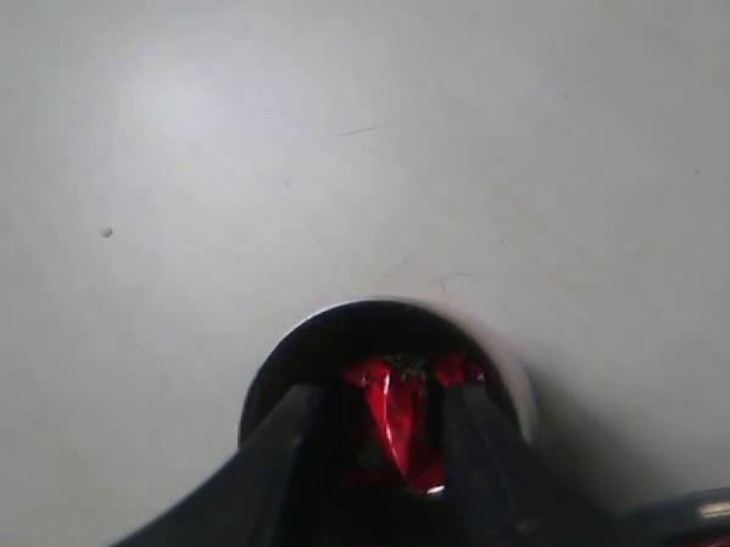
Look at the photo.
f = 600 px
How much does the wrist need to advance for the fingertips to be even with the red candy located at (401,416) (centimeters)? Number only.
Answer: 3.4
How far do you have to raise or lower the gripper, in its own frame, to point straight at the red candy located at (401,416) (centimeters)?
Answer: 2.1 down
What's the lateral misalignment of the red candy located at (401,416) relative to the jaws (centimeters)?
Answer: 0.5 to the right
